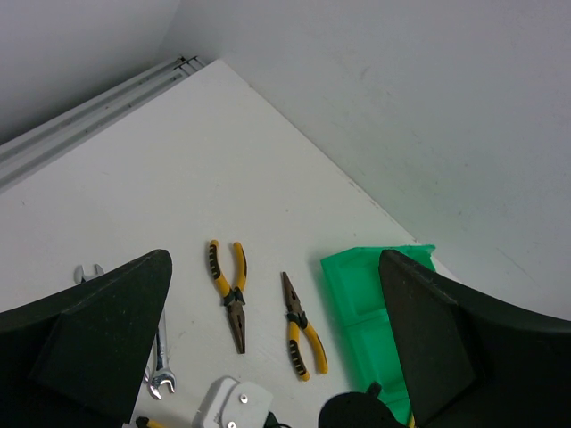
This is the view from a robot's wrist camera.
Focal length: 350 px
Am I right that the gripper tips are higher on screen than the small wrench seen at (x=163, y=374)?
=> Yes.
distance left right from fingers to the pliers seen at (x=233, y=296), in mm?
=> It's 70 millimetres to the left.
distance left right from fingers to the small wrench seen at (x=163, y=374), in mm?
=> It's 135 millimetres to the left.
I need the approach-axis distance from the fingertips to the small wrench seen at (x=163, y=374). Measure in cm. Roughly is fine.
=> 3 centimetres more.
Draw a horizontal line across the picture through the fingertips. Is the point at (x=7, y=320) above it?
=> No.
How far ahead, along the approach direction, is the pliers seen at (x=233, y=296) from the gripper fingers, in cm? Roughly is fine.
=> Approximately 14 centimetres.
